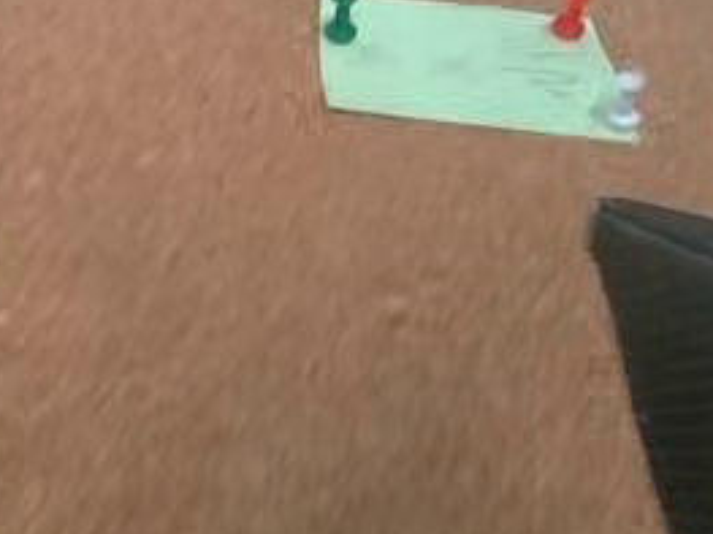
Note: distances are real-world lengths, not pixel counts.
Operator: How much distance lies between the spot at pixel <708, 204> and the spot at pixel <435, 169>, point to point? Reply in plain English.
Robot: The actual distance between the spot at pixel <708, 204> and the spot at pixel <435, 169> is close to 6.1 cm.
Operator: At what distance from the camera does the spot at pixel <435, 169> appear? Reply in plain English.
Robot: The distance from the camera to the spot at pixel <435, 169> is 23.9 cm.
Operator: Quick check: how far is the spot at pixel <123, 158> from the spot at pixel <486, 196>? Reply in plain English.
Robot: A string stretched from the spot at pixel <123, 158> to the spot at pixel <486, 196> would measure 7.8 cm.
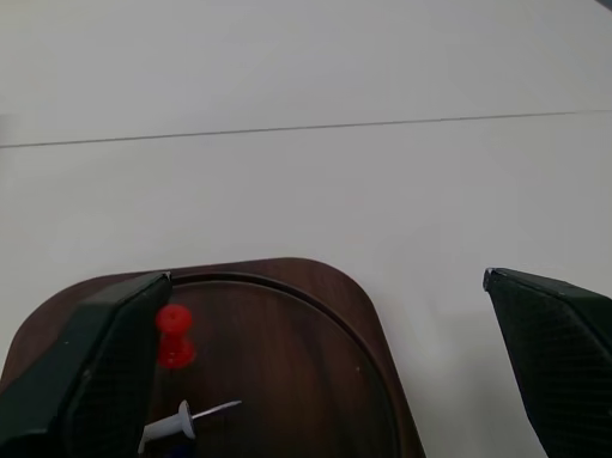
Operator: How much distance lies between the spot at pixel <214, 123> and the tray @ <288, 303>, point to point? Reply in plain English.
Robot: The actual distance between the spot at pixel <214, 123> and the tray @ <288, 303> is close to 10.9 cm.
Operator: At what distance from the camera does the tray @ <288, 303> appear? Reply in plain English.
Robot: The distance from the camera to the tray @ <288, 303> is 13.5 cm.
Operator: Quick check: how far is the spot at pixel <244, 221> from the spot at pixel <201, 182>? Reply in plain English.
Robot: A string stretched from the spot at pixel <244, 221> to the spot at pixel <201, 182> would measure 2.8 cm.
